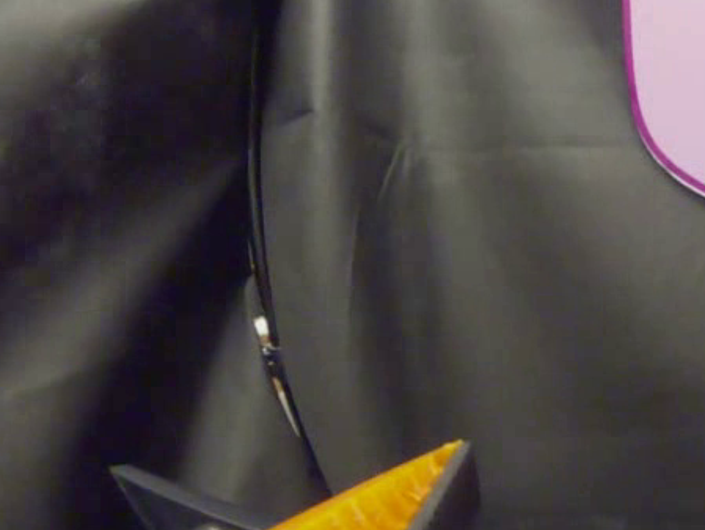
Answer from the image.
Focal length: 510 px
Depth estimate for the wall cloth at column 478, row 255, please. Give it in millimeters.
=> About 360 mm.
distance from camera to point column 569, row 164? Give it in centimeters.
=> About 32.1 cm.
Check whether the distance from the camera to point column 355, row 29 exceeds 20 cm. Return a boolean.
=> True
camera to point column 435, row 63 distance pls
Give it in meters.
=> About 0.355 m.
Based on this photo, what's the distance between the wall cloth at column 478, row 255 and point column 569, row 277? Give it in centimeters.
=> About 6.8 cm.
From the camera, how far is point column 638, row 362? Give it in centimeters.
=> About 31.7 cm.
